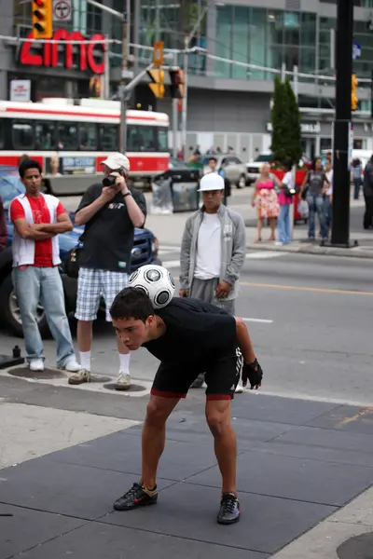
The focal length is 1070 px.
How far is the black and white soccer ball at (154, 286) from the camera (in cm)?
547.7
